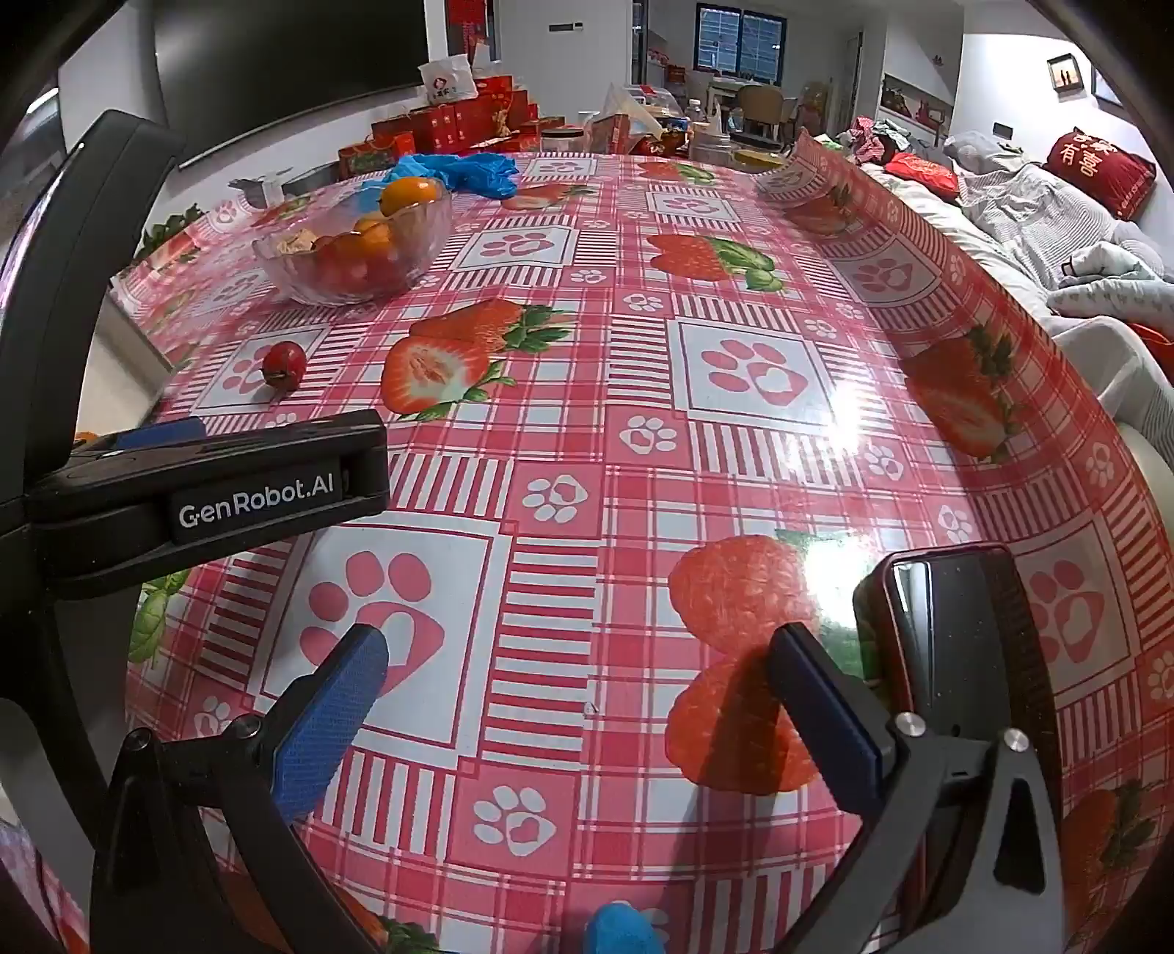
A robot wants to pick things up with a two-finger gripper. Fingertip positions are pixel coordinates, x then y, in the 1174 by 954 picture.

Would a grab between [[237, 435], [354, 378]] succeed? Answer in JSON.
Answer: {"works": false, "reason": "misses"}

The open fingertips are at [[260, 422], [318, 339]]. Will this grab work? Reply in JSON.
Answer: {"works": true}

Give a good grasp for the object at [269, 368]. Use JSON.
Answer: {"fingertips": [[251, 402], [328, 352]]}

